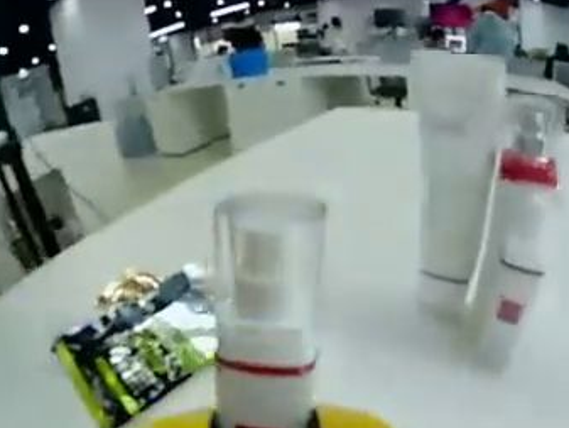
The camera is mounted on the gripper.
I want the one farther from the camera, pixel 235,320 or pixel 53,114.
Pixel 53,114

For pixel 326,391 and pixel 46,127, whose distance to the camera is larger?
Pixel 46,127

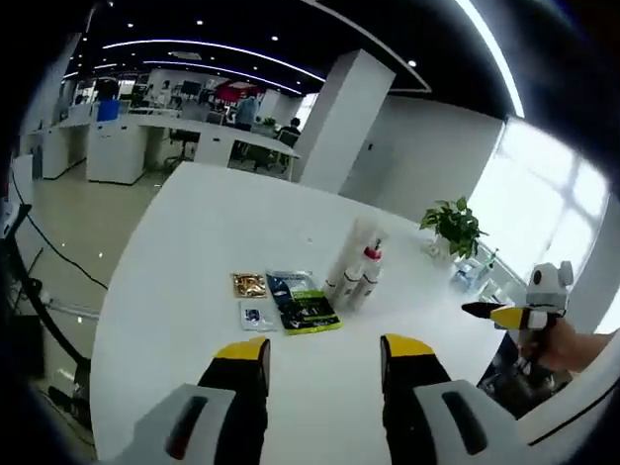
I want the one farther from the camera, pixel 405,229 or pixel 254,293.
Pixel 405,229

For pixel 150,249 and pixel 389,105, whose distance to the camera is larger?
Pixel 389,105

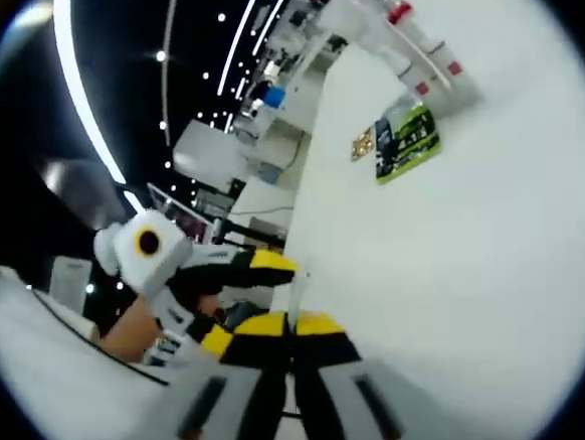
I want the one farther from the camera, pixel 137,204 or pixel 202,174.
Pixel 202,174

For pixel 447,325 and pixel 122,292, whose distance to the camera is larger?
Pixel 122,292

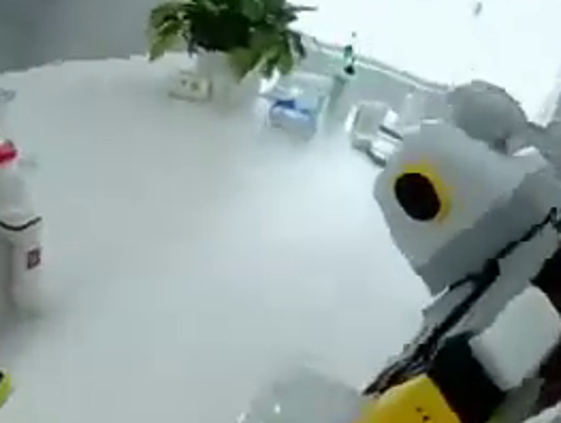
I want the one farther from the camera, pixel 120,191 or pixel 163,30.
Pixel 163,30

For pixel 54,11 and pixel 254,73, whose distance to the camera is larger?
Pixel 54,11

